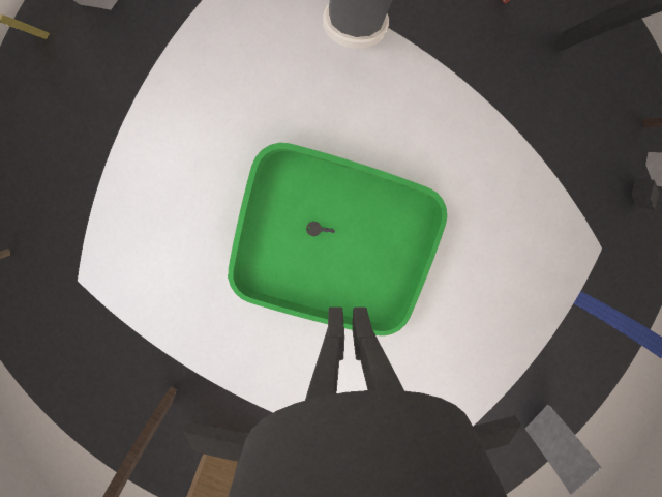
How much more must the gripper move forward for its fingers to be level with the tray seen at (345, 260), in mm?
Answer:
roughly 194 millimeters
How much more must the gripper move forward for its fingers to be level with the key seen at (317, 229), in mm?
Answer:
roughly 188 millimeters
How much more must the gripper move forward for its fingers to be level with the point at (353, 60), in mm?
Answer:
roughly 196 millimeters
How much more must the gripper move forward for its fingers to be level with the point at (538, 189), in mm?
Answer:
roughly 208 millimeters
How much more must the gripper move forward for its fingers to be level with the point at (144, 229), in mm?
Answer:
roughly 185 millimeters
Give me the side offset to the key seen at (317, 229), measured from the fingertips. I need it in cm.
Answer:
3.1 centimeters to the left
